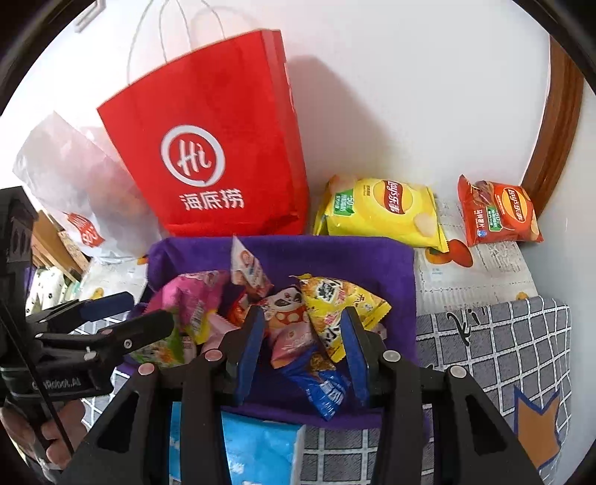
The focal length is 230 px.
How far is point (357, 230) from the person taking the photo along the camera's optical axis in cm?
28.8

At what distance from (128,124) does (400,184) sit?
0.377 meters

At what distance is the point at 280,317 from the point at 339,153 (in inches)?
10.05

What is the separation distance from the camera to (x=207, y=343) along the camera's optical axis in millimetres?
206

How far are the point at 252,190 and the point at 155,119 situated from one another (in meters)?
0.145

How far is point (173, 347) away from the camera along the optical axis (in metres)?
0.182

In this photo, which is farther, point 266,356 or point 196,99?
point 266,356

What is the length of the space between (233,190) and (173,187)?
3.45 inches

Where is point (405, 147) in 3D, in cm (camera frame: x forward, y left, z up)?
(30.3, -15.9, 16.5)

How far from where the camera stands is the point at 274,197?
0.257 m

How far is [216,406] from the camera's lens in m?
0.057

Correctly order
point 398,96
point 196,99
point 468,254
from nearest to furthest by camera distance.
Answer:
1. point 196,99
2. point 398,96
3. point 468,254

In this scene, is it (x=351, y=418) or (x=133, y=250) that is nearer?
(x=351, y=418)

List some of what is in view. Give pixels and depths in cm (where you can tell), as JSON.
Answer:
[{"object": "orange chip bag", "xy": [499, 213]}, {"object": "grey grid-patterned cloth", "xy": [495, 336]}, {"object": "newspaper-print sheet", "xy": [481, 269], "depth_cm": 26.1}, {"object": "red paper bag", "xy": [224, 149], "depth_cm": 21.3}, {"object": "yellow packet", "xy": [335, 302], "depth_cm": 18.1}, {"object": "purple-lined basket", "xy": [335, 250], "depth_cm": 27.9}]

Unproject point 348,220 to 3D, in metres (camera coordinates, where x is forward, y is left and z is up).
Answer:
(0.289, -0.059, 0.043)

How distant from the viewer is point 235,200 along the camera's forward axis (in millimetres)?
268

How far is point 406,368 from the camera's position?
68 mm

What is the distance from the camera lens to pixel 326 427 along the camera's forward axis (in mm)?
152
